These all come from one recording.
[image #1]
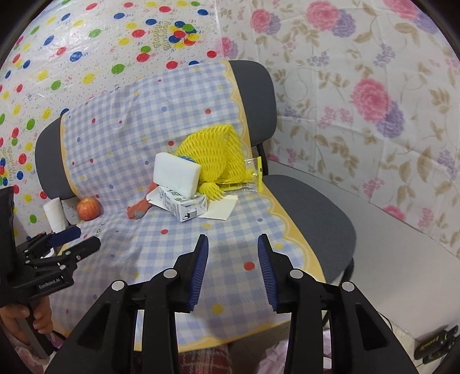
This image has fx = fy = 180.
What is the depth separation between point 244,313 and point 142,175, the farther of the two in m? 0.263
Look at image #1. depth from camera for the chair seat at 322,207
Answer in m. 0.316
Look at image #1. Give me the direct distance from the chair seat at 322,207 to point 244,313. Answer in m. 0.242
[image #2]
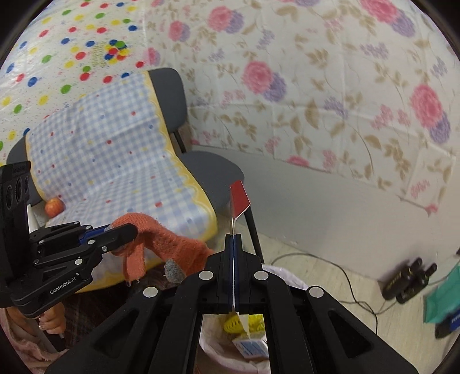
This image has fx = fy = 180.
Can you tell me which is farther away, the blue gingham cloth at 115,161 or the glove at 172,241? blue gingham cloth
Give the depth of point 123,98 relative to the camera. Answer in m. 0.462
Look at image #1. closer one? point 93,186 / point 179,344 point 179,344
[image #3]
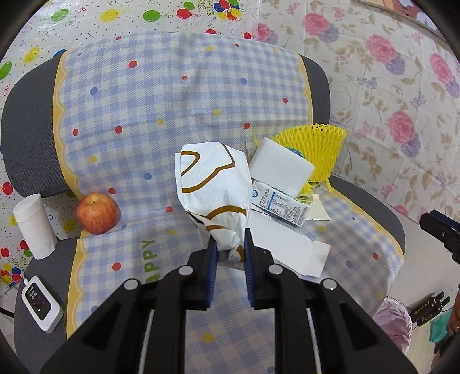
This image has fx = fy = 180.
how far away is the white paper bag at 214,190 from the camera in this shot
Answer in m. 0.129
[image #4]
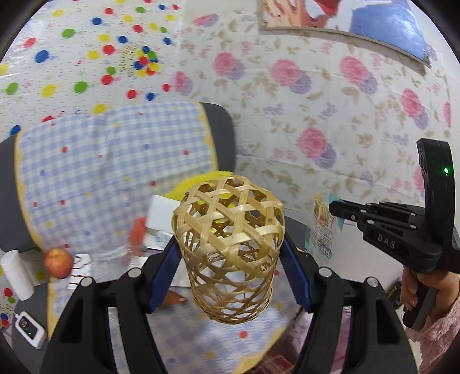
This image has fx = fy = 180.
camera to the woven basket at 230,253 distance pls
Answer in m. 0.084
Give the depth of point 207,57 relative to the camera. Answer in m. 0.597
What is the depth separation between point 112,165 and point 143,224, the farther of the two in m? 0.061
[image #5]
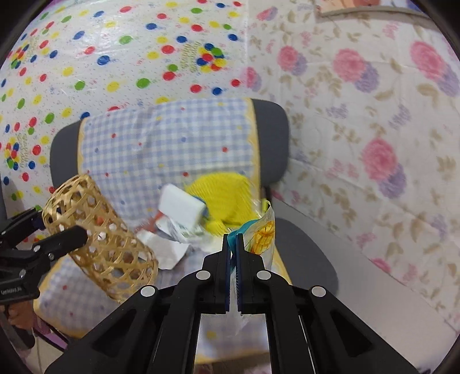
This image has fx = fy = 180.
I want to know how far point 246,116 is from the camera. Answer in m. 0.475
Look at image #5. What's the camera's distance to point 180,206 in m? 0.389
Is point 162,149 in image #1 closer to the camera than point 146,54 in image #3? No.
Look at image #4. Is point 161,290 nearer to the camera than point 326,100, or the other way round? point 161,290
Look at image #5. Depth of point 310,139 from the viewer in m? 0.522
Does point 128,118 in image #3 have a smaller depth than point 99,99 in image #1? Yes.
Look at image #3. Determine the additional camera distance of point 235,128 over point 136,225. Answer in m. 0.061
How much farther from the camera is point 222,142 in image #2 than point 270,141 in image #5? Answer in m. 0.203
